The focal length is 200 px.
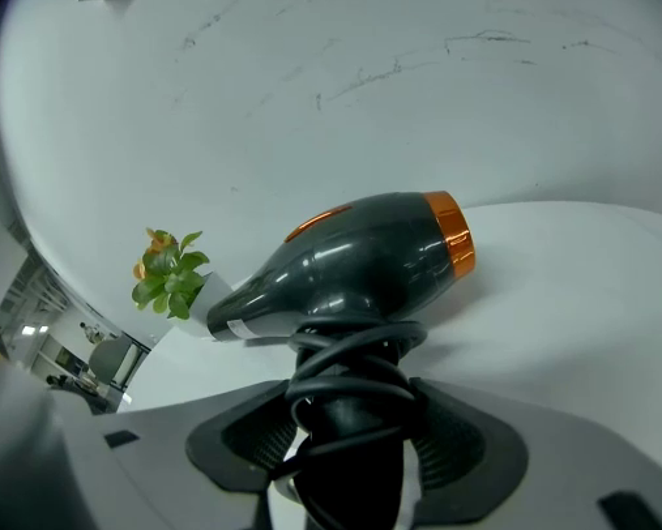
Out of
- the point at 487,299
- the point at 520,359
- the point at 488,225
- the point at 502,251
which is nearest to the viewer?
the point at 520,359

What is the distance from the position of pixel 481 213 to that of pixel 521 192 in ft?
0.211

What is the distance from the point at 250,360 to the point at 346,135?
0.776 ft

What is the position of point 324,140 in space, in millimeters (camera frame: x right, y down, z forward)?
(-8, -130, 190)

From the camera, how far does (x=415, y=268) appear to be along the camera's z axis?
102 mm

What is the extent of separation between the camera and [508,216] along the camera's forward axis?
0.505ft

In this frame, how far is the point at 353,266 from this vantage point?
105 millimetres

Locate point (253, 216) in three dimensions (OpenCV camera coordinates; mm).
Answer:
(-112, -72, 279)

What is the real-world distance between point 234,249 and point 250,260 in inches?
1.32

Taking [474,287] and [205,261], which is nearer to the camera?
[474,287]

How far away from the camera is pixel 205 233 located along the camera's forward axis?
1.066ft

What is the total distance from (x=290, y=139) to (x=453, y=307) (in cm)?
22.2

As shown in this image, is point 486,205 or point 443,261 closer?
point 443,261

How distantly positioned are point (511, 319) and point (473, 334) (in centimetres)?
2.7

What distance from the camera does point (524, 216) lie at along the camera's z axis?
0.144 meters

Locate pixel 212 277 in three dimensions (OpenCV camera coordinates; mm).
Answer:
(-141, 13, 217)

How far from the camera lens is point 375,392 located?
0.249ft

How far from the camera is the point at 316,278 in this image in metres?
0.110

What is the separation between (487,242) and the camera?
14.2cm

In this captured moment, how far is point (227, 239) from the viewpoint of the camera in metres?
0.325

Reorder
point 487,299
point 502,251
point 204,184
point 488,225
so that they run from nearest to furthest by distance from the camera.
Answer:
point 487,299 → point 502,251 → point 488,225 → point 204,184

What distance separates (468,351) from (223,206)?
333mm
